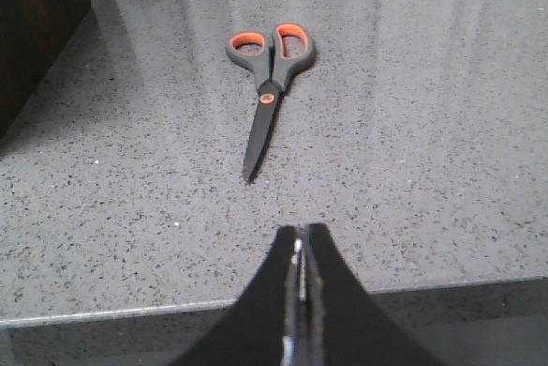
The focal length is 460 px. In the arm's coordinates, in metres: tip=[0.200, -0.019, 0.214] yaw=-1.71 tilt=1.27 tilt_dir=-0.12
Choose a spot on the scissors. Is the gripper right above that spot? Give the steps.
Scissors: pixel (269, 72)
Where the gripper would land: below the image
Offset right in the image ~ -0.031 m
Offset up in the image ~ 0.250 m
Image right, in the arm's axes = (cos(yaw), sin(yaw)) = (cos(-1.71), sin(-1.71)) = (-0.139, -0.990)
Image up, in the arm's axes = (-sin(yaw), cos(yaw)) = (0.990, -0.139)
Move = offset right * image right + offset up * image up = -0.031 * (-0.139, -0.990) + 0.250 * (0.990, -0.139) = (0.252, -0.004) m
Target = tip + move = (0.200, -0.019) + (0.252, -0.004) = (0.452, -0.023) m
Length of the move = sqrt(0.252**2 + (-0.004)**2) = 0.252 m
Lined up (within 0.02 m)? 0.252 >= 0.02, so no
